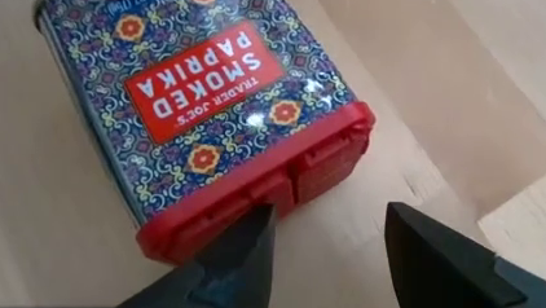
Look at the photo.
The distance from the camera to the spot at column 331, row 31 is 17.3 cm.
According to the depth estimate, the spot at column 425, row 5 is 17.4 cm from the camera.
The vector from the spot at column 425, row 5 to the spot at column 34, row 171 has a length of 17.2 cm.
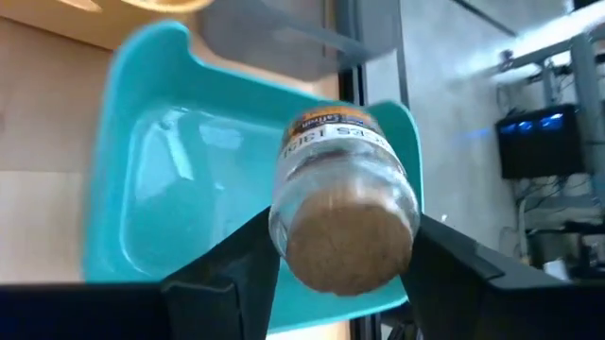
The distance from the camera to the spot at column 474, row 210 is 199.0 cm.
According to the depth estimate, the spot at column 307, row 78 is 28.2 cm from the camera.
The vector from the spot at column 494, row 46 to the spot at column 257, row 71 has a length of 296.8 cm.
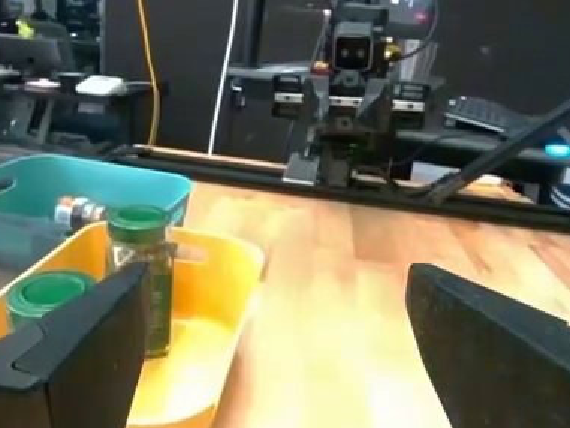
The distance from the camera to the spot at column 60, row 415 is 6.1 cm.
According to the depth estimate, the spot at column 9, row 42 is 229.4 cm from the camera.
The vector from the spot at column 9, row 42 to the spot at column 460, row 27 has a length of 251.4 cm.
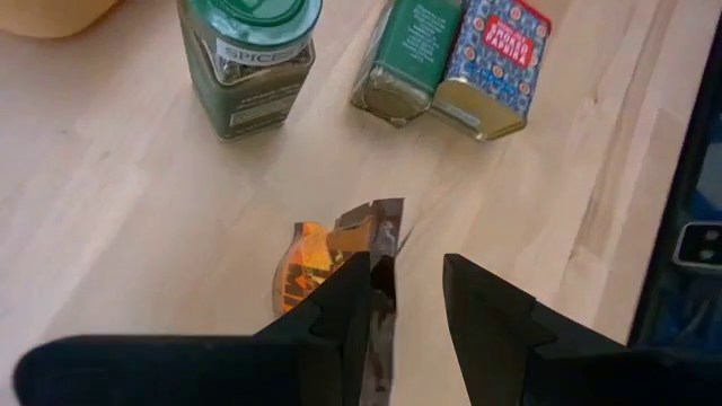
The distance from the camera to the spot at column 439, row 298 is 26.1 cm.
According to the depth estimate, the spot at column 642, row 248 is 34.2 cm from the camera.
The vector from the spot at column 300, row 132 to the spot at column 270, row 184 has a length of 3.9 cm.
